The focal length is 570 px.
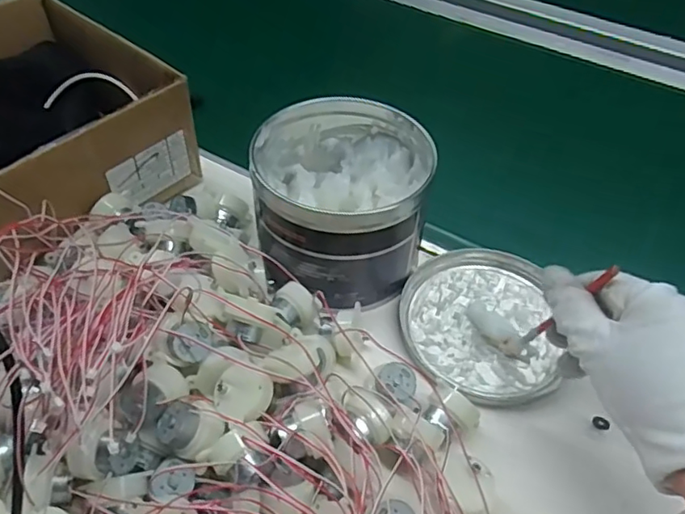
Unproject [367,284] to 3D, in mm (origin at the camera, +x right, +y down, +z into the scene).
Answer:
(18, 20, 415)

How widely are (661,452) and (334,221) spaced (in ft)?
0.744

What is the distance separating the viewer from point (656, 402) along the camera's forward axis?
0.277 metres

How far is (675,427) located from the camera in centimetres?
27.0

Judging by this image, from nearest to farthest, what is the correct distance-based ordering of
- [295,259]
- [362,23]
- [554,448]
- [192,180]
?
[554,448] < [295,259] < [192,180] < [362,23]

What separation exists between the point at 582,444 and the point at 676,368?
113 millimetres

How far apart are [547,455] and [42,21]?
1.776 ft

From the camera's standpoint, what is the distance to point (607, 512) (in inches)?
13.31

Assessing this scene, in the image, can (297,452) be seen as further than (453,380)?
No

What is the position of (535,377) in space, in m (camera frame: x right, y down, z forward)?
(0.134, 0.084, 0.395)

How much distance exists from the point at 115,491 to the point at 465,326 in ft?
0.830

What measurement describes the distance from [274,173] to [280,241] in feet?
0.240

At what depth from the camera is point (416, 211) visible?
1.247ft

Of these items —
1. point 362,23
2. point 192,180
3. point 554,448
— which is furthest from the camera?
point 362,23

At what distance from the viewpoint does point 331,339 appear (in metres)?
0.387

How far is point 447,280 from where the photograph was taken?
0.448m

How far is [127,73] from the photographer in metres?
0.478

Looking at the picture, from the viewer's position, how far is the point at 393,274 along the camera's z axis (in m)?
0.418

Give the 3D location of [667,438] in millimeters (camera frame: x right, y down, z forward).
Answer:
(155, 86, 272)

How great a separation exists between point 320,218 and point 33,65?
1.055 ft

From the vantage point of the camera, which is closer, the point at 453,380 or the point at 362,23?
the point at 453,380

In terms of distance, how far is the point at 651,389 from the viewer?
0.280m
